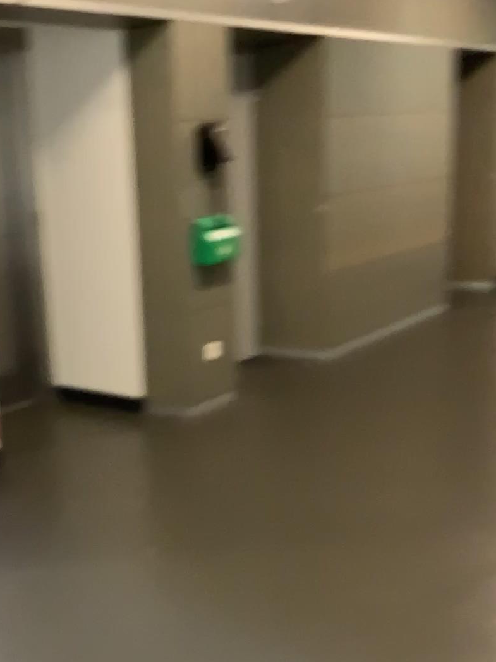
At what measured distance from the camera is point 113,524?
163 inches

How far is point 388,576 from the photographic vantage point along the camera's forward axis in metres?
3.58

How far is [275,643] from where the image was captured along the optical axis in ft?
10.3

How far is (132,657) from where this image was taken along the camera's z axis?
3047mm

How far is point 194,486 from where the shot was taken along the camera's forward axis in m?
4.56

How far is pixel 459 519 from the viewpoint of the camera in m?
4.10

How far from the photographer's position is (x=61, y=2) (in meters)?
4.47
